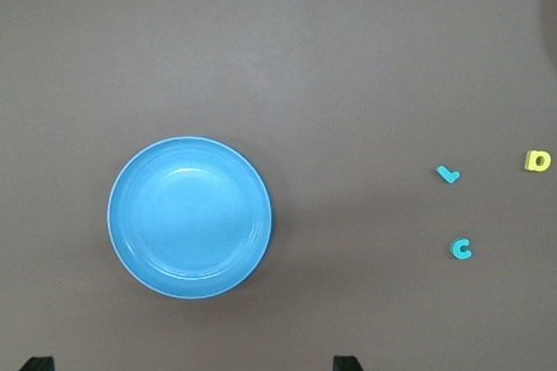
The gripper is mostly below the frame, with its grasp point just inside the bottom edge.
Prompt: Fingertips to the blue plate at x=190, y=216, what's the distance? Reply in plain English.
Response: Close to 16.4 in.

